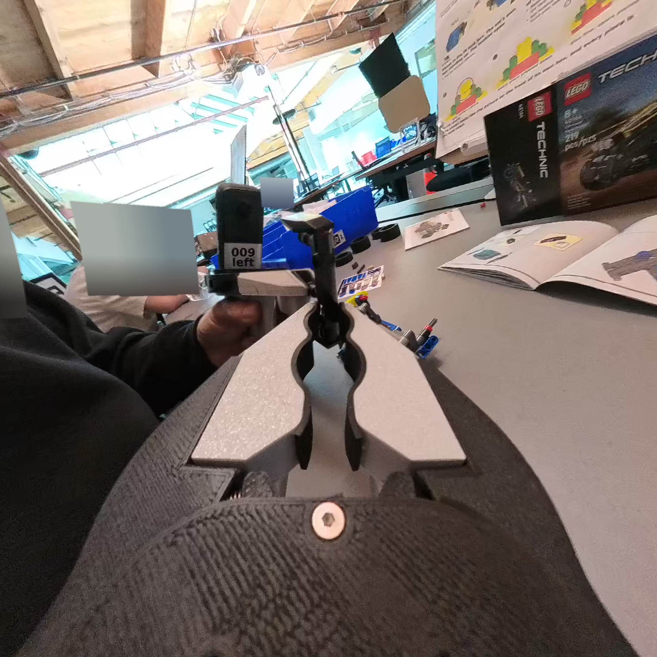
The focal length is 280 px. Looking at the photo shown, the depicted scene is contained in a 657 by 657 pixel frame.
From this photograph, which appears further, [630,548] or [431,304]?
[431,304]

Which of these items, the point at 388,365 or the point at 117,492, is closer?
the point at 117,492

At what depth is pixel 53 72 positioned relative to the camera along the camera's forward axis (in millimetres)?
3549

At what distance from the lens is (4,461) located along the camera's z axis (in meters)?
0.153

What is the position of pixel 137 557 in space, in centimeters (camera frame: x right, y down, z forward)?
(-3.1, 3.8, 4.5)

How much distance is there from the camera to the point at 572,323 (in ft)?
0.667

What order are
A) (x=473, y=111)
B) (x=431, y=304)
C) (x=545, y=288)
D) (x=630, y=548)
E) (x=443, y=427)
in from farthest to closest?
(x=473, y=111) > (x=431, y=304) > (x=545, y=288) > (x=630, y=548) > (x=443, y=427)

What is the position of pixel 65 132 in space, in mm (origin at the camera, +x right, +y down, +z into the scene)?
(-3723, -2769, 3903)

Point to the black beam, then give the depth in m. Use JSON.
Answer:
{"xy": [323, 263], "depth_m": 0.124}

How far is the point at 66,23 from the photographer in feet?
10.033

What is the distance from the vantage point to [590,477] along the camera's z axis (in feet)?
0.417

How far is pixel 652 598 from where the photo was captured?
0.094 metres

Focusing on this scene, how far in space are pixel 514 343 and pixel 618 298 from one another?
8.0 centimetres

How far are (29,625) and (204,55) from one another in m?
6.676

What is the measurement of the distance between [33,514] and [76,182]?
6.623 m

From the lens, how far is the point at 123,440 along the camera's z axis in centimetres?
21.0

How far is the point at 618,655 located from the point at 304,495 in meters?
0.166

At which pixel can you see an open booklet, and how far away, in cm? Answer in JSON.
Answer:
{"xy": [554, 256], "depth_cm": 26.1}

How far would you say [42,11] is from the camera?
2550 millimetres
